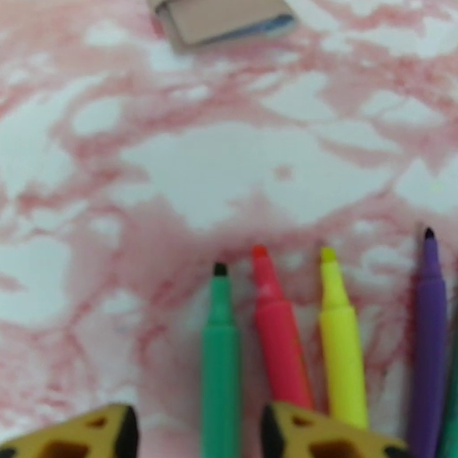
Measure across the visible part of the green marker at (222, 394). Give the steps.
Actual span ≈ 1.5 cm
Edges: (200, 394), (241, 394)
Span in the image = 241 − 200 = 41 px
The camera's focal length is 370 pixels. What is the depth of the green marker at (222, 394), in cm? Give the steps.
Distance from the camera = focal length × actual span / span in the image = 370 × 1.5 / 41 = 13.5 cm
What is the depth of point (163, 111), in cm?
18.5
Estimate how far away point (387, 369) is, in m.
0.138
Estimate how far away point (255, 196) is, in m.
0.167
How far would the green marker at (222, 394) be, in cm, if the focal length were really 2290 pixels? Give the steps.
Distance from the camera = focal length × actual span / span in the image = 2290 × 1.5 / 41 = 83.8 cm
